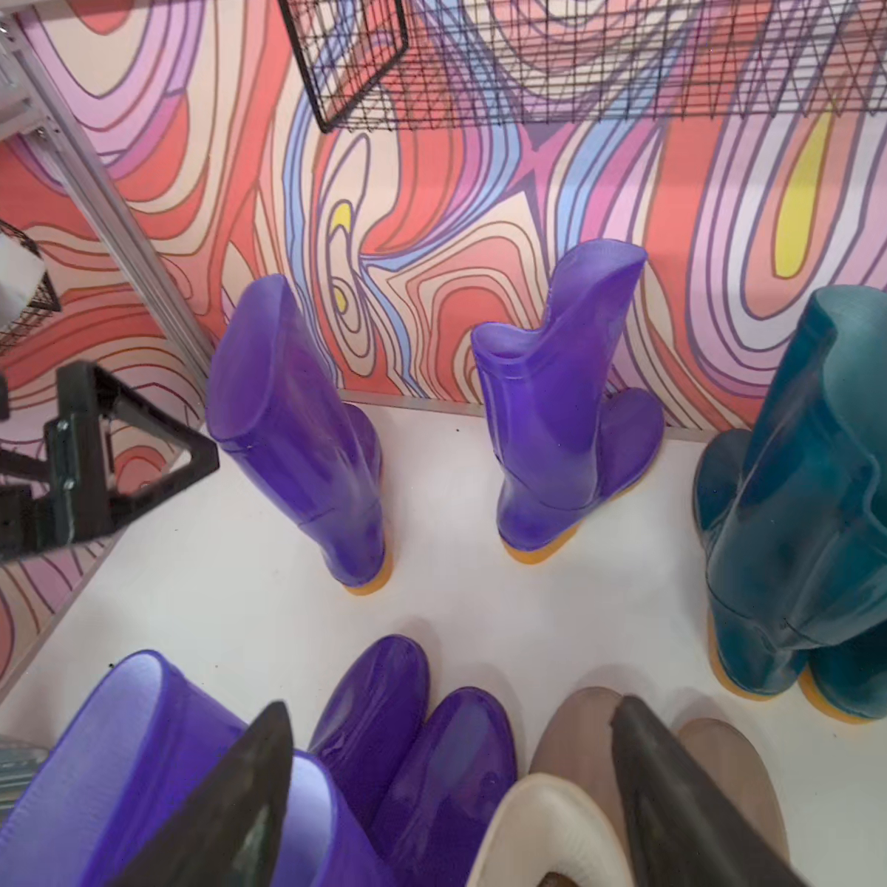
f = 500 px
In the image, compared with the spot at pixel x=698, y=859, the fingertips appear higher.
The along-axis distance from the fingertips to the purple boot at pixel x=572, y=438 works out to 27.7 centimeters.
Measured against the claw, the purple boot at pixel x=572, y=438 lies right.
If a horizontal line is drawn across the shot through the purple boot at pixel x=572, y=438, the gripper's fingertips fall below it.
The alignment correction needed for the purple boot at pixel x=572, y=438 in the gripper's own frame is 8.5 centimeters to the right and 7.8 centimeters down.
